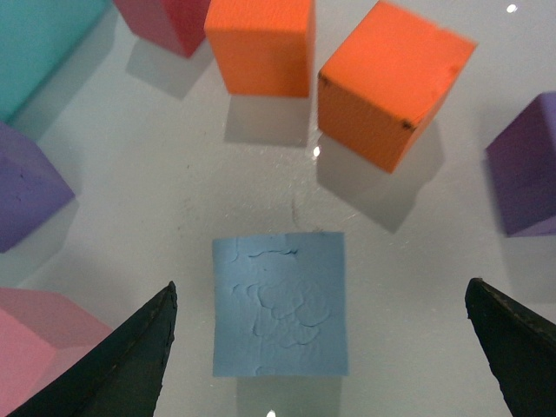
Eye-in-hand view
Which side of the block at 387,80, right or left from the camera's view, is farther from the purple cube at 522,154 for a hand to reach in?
left

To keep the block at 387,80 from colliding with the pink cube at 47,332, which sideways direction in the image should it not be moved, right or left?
left

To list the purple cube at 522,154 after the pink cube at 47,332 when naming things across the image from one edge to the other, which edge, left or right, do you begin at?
left

